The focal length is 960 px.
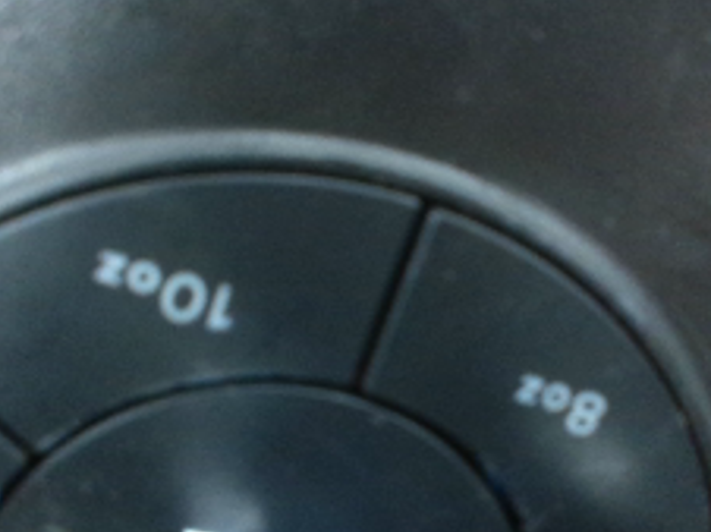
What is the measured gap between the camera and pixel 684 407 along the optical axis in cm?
6.4

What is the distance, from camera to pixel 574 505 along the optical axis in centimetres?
6.6

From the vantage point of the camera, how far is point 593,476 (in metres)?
0.065

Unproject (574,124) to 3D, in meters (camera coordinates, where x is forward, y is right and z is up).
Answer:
(0.058, 0.013, 0.008)

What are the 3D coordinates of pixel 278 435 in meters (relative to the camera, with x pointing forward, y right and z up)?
(0.061, -0.005, -0.011)

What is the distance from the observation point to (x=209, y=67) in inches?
2.13

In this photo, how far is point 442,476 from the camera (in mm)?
64

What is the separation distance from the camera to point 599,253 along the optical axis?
0.060m

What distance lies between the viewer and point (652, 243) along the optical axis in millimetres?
61

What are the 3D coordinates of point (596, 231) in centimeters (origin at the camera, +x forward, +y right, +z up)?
(6.0, 1.5, 0.2)

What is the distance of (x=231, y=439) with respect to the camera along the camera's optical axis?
6.1cm

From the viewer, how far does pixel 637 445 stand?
6.5 centimetres

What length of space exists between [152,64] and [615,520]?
0.043m

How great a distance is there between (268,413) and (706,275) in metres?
0.029

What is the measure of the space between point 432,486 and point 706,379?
0.020 meters

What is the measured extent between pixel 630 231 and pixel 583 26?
0.013 meters
